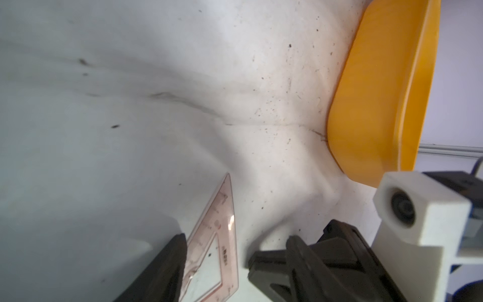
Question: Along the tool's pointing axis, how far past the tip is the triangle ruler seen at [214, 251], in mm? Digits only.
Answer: 6

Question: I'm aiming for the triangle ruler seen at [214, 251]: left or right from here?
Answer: left

